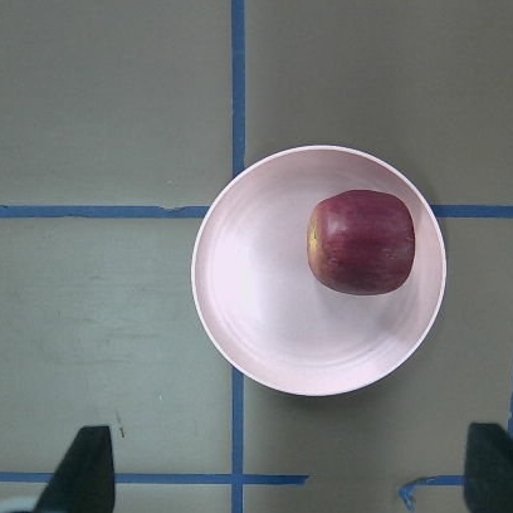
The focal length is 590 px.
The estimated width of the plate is 0.196 metres.
